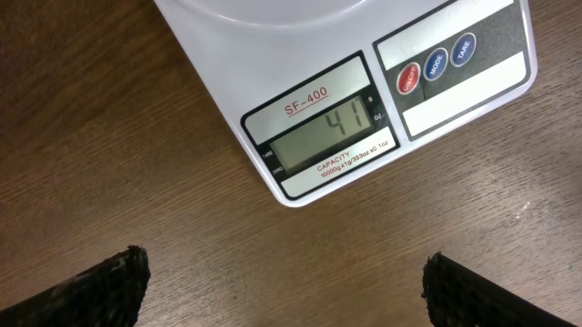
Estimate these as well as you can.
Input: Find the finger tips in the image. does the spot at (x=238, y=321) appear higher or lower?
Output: Lower.
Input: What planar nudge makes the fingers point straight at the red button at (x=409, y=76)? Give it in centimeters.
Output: Right 5.9 cm, then up 4.7 cm.
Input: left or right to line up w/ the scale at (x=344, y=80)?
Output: Right.
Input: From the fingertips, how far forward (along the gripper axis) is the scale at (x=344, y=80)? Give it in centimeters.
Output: 7.7 cm.
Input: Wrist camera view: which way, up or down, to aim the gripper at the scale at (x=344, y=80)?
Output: Up.
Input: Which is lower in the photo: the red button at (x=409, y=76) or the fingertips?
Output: The fingertips.
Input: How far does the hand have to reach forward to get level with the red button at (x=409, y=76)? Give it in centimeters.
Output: 8.0 cm.
